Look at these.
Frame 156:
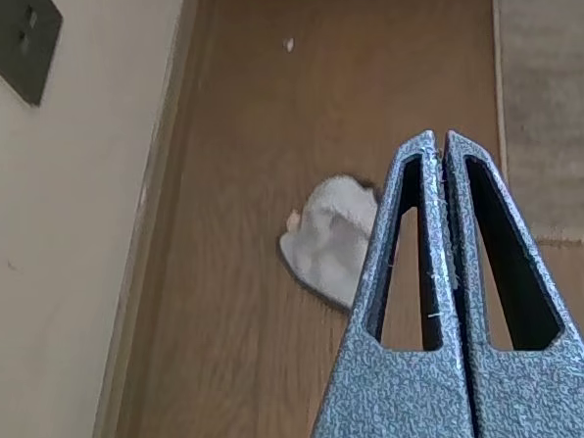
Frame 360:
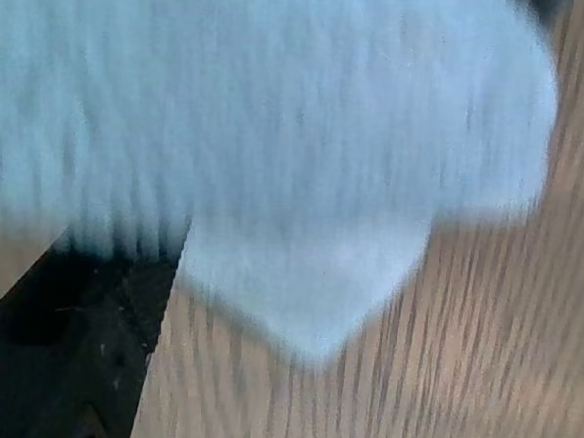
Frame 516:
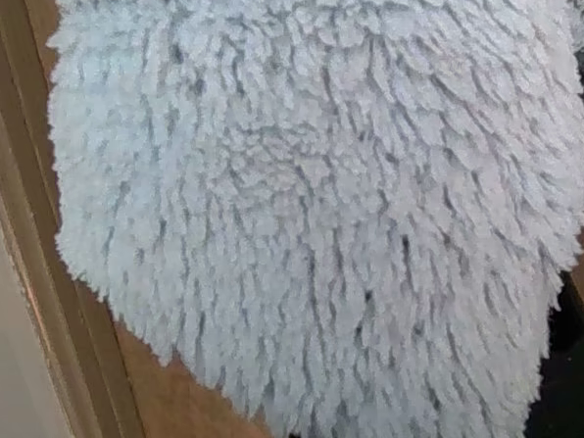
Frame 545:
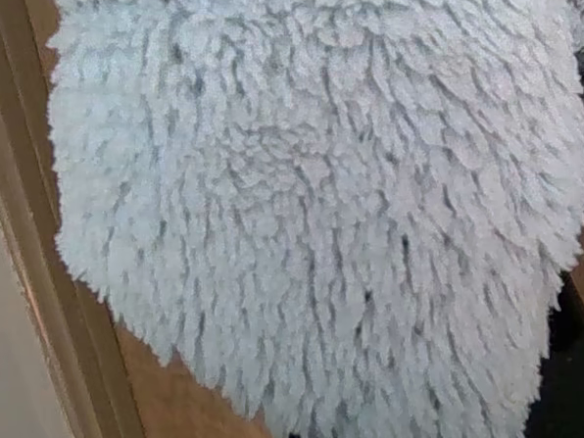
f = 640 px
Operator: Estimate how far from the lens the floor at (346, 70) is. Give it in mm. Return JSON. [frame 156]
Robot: {"result_mm": 851}
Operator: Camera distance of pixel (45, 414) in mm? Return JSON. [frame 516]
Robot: {"result_mm": 520}
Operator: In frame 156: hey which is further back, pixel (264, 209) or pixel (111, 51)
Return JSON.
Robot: {"result": "pixel (264, 209)"}
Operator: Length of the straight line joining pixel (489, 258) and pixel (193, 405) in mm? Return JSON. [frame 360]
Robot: {"result_mm": 114}
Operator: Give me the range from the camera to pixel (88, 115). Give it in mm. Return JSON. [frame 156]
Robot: {"result_mm": 589}
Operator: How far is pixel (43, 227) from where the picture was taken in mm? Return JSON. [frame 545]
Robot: {"result_mm": 484}
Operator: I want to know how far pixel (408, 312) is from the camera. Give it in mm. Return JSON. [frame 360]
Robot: {"result_mm": 195}
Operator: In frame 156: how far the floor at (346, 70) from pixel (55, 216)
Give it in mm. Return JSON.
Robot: {"result_mm": 448}
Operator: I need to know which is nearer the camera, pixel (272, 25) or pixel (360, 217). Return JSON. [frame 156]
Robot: {"result": "pixel (360, 217)"}
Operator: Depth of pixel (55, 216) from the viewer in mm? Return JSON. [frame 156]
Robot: {"result_mm": 542}
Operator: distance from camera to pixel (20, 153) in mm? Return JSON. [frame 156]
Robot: {"result_mm": 488}
